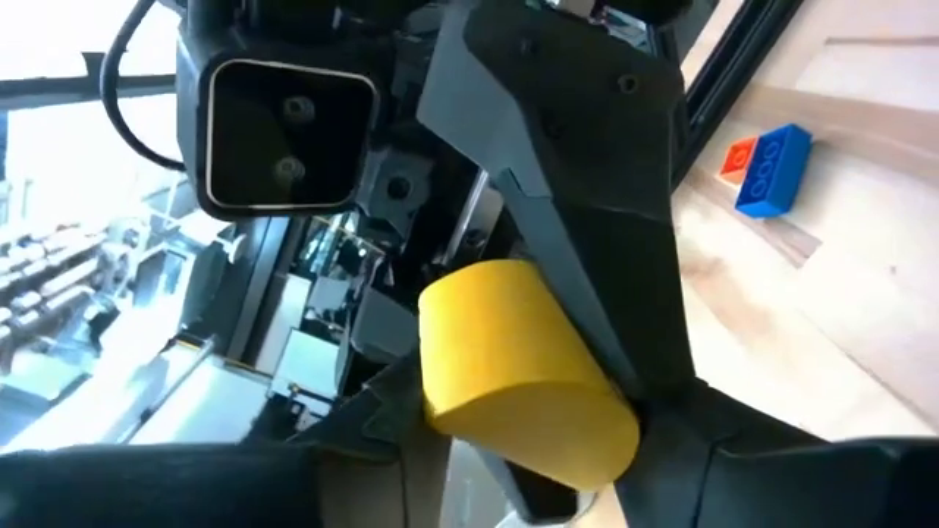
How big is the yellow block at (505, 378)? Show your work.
Real size ≈ 4.6 cm
Edge pixels: (438, 281), (583, 490)
Size in the image = √((583 − 438)² + (490 − 281)²) = 254 px
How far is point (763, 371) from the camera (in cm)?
30.7
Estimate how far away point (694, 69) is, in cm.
58.1
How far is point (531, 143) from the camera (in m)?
0.090
